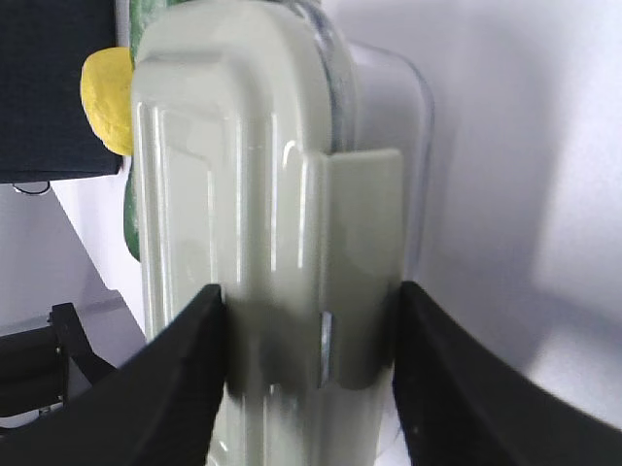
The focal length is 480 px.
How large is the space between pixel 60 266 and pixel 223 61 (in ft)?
3.533

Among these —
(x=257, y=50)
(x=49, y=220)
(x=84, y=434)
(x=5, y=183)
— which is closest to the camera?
(x=84, y=434)

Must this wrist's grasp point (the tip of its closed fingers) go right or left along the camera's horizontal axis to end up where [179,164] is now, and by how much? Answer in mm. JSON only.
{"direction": "left", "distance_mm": 34}

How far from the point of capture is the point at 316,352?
0.098 meters

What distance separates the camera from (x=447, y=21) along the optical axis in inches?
4.86

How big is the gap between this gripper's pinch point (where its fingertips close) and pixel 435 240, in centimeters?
4.4

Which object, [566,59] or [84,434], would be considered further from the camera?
[566,59]

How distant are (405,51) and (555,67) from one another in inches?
1.73

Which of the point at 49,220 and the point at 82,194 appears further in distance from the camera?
the point at 49,220

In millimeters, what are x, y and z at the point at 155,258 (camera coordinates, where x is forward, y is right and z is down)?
(149, -49, 14)

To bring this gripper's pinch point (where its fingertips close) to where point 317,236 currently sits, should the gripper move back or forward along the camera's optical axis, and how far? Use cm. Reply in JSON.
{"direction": "back", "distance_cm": 3.0}

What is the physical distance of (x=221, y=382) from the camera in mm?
112

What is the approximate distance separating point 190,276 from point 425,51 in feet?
0.292

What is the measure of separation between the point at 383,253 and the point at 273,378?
0.123ft

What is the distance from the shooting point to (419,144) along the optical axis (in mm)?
131

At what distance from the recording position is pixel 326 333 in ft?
0.320

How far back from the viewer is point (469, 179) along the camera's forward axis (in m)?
0.125

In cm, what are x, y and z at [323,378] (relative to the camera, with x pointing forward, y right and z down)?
(10.0, 0.2, 3.4)

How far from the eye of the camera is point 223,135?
10.3cm

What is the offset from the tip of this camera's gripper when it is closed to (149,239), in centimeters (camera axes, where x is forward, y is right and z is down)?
(2.7, -5.0, -1.8)

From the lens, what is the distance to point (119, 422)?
6.5 cm

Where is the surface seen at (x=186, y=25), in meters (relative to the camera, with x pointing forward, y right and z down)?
(0.115, -0.031, -0.046)

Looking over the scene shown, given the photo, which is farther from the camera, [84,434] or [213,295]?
[213,295]

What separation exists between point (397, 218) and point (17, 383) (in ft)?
2.082

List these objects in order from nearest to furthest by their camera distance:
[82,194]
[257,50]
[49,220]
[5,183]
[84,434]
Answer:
[84,434] < [257,50] < [5,183] < [82,194] < [49,220]

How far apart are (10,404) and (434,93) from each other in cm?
65.3

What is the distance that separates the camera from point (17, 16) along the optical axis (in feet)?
1.009
